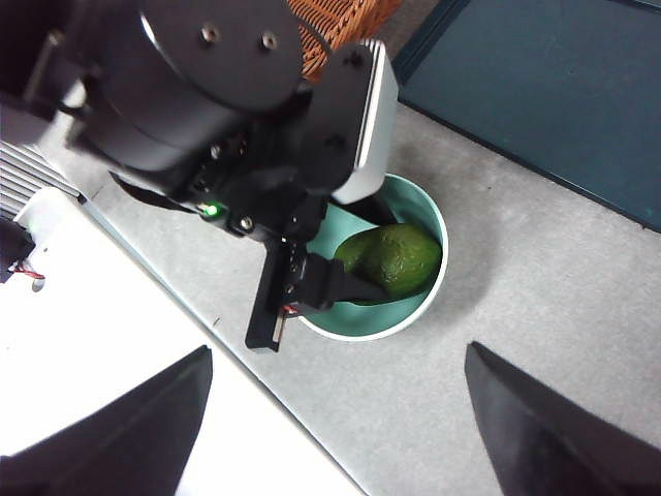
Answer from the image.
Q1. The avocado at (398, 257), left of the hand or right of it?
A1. right

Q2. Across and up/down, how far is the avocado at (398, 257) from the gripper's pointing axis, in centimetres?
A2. right by 3.9, then down by 4.6

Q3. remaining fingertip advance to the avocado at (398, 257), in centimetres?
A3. 18.0

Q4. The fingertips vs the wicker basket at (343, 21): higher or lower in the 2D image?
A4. lower

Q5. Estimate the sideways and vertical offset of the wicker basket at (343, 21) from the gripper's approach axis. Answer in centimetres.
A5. right by 0.4, then up by 10.5

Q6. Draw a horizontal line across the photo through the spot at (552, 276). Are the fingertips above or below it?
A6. below

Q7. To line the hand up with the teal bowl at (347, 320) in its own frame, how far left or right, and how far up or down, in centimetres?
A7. right by 0.6, then down by 9.7

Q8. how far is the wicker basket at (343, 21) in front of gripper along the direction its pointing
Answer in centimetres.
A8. 31.2

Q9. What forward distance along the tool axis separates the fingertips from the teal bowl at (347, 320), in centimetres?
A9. 18.5

